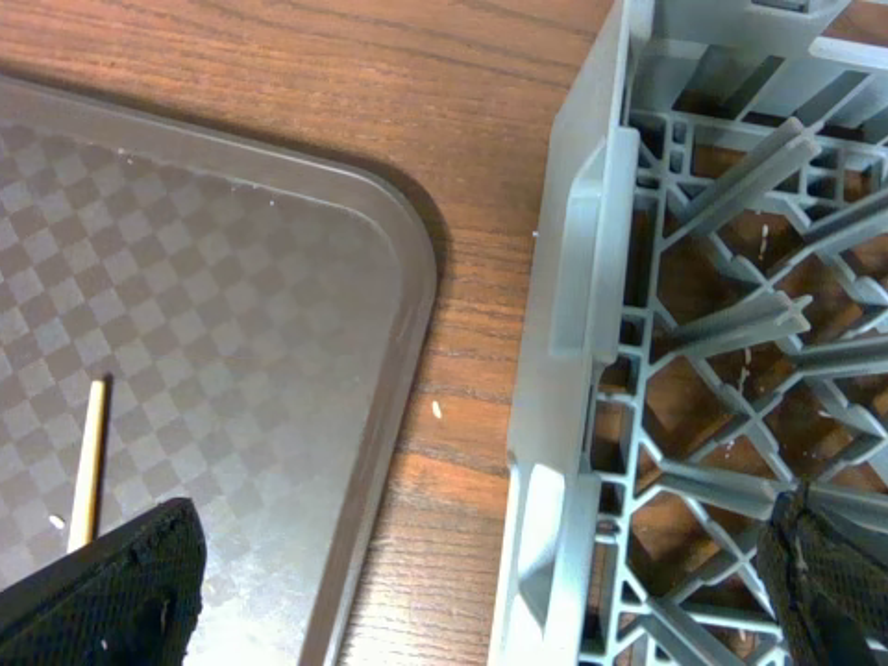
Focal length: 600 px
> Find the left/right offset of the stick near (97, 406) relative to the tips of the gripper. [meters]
Left: 0.153 meters.
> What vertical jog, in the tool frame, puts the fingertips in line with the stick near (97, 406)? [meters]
Down: 0.057 meters.
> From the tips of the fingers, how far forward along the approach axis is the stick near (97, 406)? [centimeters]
13.4 centimeters.
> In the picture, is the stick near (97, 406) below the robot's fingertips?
No.
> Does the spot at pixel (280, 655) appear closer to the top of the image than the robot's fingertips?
No.
